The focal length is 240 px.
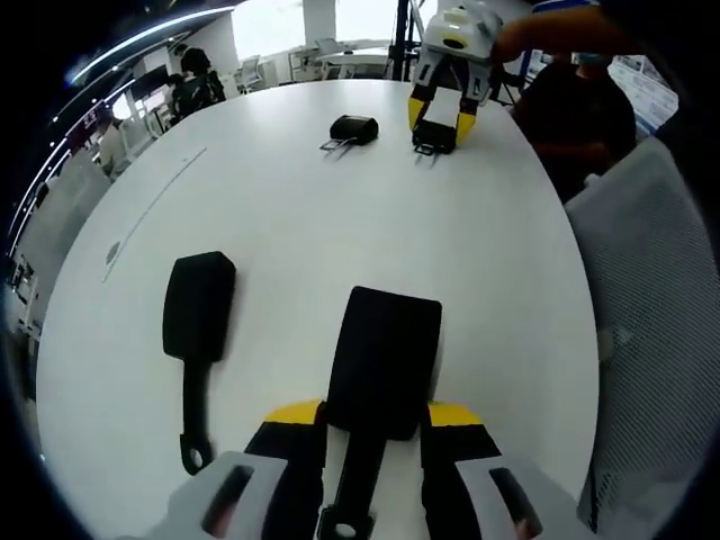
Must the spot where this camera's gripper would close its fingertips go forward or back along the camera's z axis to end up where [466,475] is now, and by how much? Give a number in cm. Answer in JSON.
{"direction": "back", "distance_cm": 6.9}

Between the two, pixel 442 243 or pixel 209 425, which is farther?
pixel 442 243

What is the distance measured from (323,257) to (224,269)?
0.244 ft

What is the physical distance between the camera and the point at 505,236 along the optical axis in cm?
18.2

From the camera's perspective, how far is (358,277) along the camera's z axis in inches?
6.46

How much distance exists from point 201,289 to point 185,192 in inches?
8.68

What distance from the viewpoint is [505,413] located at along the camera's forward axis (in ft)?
0.382

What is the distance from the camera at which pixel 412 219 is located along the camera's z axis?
18.9 centimetres

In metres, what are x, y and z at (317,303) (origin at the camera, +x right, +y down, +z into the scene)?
(-0.035, 0.010, 0.155)

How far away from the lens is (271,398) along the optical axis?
12.5cm

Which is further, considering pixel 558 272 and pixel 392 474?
pixel 558 272

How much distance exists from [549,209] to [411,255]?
0.620ft

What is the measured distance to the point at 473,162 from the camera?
0.239 meters

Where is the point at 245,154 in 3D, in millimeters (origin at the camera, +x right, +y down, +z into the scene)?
(-174, -187, 263)

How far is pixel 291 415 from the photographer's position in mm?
83

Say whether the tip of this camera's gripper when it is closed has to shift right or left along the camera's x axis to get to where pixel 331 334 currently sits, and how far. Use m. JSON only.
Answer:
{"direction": "left", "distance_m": 0.028}

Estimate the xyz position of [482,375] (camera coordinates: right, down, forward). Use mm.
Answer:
(70, 54, 130)

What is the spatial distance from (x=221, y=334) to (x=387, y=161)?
0.229 m

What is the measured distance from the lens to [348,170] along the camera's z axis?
0.740ft

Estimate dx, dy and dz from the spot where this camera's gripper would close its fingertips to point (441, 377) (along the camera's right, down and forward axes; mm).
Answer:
(39, -5, 15)

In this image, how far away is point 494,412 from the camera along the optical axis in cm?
11.8

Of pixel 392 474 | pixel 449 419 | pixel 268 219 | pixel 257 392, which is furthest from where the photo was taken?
pixel 268 219

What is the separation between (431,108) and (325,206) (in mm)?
327

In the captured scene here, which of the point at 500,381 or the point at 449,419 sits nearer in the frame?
the point at 449,419

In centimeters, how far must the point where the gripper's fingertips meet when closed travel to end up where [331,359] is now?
3.8

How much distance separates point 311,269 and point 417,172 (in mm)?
151

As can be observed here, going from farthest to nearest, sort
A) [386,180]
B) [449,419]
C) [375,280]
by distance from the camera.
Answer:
1. [386,180]
2. [375,280]
3. [449,419]
